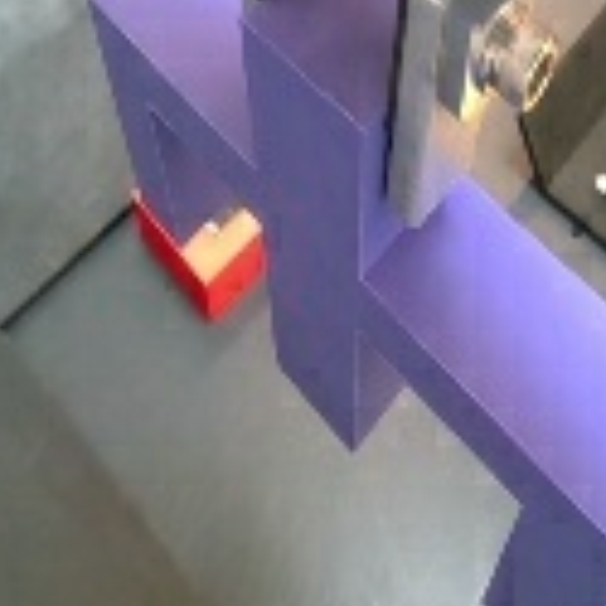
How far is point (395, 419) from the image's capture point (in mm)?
410

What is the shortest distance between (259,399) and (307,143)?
0.270m

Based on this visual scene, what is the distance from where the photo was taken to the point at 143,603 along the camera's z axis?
1.110ft

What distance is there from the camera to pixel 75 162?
1.457 ft

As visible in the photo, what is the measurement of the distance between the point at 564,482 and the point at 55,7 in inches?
14.89

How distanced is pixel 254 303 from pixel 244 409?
0.051m

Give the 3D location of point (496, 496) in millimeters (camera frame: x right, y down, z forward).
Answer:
(99, 74, 392)

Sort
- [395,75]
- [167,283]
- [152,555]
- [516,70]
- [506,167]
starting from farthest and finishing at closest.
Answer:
[506,167]
[167,283]
[152,555]
[395,75]
[516,70]

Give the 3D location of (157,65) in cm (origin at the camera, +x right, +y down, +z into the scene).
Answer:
(-3.8, -4.7, 19.8)

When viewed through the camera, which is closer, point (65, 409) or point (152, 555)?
point (152, 555)

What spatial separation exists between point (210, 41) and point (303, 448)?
0.233 metres

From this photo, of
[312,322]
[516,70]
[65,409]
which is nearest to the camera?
[516,70]

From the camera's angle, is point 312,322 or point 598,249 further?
point 598,249

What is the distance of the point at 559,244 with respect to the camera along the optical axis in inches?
17.96

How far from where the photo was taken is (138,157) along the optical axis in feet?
0.818

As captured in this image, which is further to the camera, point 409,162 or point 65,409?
point 65,409

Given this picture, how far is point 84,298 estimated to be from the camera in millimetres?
443

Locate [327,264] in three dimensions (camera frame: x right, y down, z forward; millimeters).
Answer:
(6, -7, 178)

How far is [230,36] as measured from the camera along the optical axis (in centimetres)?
20.0

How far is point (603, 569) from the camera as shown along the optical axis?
152 millimetres

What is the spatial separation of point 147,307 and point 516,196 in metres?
0.231

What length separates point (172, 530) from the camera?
1.266ft

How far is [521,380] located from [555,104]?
34.2 cm
